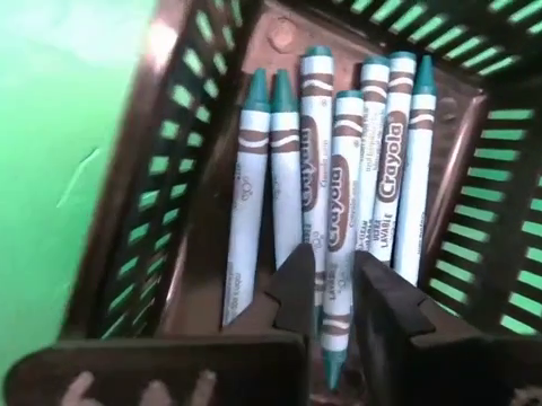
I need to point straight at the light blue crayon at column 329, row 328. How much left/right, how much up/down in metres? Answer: 0.001 m to the left / 0.017 m down
